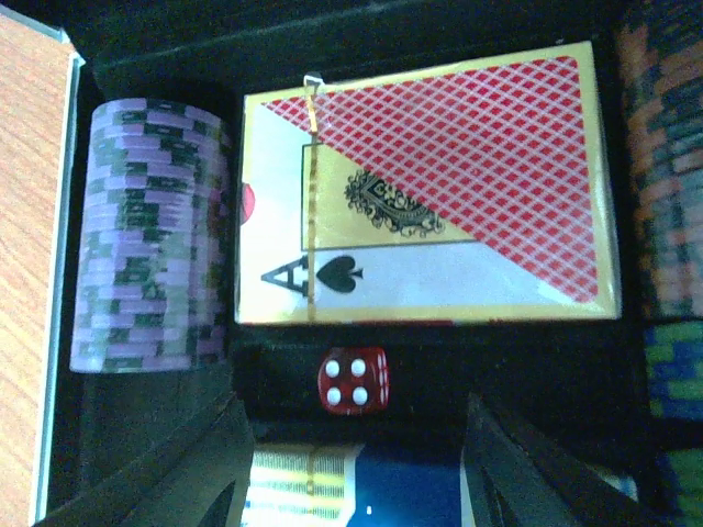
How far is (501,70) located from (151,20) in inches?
3.71

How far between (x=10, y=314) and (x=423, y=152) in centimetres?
17.3

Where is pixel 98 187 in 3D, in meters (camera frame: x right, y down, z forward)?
(-0.065, -0.019, 0.109)

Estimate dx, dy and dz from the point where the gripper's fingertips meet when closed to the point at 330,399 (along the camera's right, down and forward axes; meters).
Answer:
(-0.007, 0.001, 0.013)

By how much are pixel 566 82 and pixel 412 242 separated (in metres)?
0.051

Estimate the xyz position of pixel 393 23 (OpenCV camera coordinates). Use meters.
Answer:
(0.010, -0.058, 0.103)

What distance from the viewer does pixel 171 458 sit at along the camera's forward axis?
6.2 centimetres

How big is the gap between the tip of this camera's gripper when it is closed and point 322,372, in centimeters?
1.9

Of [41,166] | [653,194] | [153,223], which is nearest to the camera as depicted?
[653,194]

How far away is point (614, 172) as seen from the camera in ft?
0.314

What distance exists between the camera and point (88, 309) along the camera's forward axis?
105mm

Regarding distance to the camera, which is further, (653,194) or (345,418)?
(345,418)

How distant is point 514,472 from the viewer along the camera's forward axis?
0.066 metres

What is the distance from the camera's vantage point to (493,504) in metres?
0.079

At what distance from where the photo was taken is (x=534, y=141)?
0.324 ft

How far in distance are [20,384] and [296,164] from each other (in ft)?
0.470

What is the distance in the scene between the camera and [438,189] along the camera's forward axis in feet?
0.338

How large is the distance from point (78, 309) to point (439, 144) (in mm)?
99

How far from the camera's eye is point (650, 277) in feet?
0.287

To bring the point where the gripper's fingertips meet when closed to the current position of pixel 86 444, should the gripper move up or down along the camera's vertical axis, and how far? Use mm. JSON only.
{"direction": "down", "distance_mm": 19}

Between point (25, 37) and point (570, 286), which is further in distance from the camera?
point (25, 37)

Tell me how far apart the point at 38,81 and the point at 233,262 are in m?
0.142

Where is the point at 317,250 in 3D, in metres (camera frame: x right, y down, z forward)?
(-0.009, -0.003, 0.110)

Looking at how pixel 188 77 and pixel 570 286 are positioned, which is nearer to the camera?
pixel 570 286

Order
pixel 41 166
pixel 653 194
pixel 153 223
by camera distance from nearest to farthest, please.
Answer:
pixel 653 194
pixel 153 223
pixel 41 166

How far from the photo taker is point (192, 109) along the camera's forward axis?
0.115 metres

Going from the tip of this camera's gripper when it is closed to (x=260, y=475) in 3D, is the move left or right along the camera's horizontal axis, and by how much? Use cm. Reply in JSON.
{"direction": "left", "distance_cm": 2.4}
